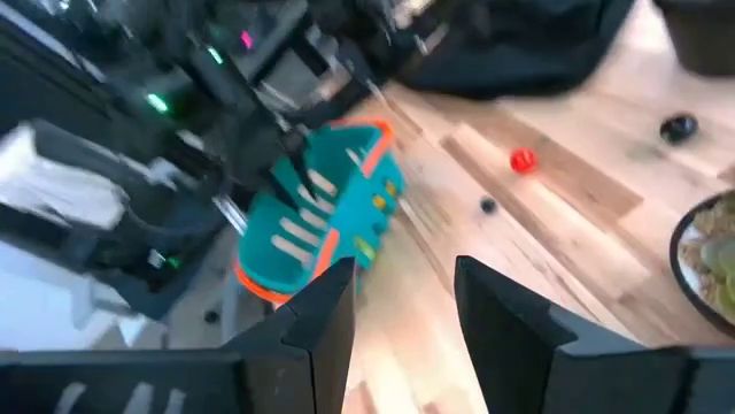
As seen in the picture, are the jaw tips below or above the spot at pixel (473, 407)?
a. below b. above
b
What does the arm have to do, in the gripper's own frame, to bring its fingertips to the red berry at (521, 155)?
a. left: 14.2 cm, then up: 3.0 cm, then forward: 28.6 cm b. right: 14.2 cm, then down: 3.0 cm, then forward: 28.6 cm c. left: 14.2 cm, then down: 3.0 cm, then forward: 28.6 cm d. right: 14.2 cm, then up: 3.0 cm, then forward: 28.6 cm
b
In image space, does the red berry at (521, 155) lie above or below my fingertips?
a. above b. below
a
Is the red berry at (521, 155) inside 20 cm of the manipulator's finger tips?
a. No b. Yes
a
